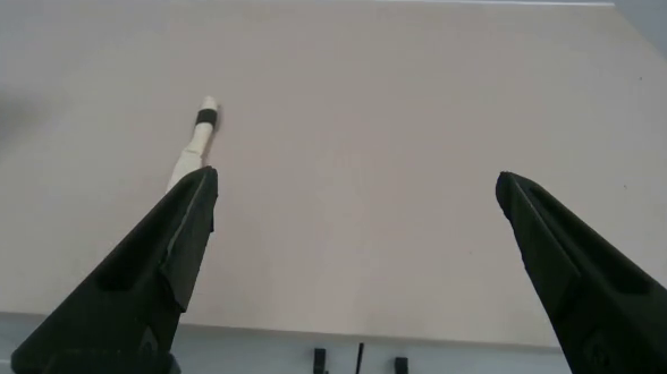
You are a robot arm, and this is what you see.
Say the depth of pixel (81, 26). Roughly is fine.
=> 23 inches
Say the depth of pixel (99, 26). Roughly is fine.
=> 23 inches
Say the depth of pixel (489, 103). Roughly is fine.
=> 18 inches
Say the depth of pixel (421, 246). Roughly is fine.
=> 13 inches
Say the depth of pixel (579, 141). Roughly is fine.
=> 16 inches
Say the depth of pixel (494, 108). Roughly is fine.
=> 18 inches
